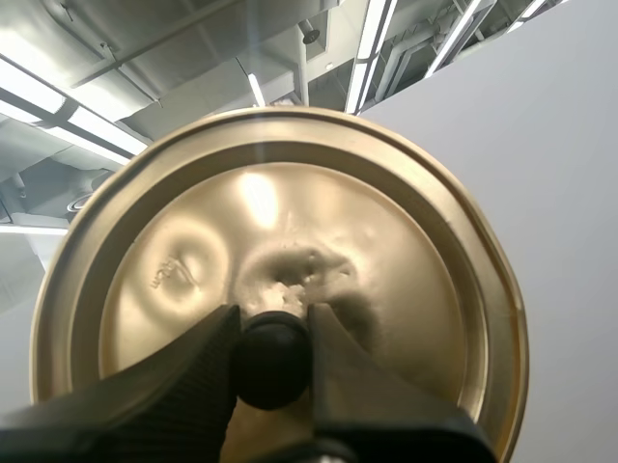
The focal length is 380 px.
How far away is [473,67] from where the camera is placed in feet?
1.328

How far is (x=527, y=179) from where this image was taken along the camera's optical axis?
0.392m

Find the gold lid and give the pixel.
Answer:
(386, 241)

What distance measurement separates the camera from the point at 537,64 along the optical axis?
1.328ft

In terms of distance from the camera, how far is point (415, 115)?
1.294ft

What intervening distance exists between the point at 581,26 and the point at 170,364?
0.523 metres

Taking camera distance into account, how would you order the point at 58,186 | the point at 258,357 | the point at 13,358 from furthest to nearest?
the point at 58,186
the point at 13,358
the point at 258,357

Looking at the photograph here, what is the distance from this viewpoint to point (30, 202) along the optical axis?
235.6cm

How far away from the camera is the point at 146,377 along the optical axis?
7.7 centimetres

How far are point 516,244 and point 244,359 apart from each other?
1.165 ft

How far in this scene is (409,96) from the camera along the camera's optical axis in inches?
15.59

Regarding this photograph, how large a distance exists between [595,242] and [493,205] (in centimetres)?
10.8

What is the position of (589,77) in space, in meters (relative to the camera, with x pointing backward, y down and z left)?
(-0.399, -0.159, -0.295)

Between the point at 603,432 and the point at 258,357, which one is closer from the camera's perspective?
the point at 258,357

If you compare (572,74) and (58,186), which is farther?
(58,186)

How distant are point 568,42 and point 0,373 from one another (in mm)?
671

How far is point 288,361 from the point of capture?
0.385 ft

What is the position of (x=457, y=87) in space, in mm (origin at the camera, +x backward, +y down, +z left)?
(-400, -148, -153)
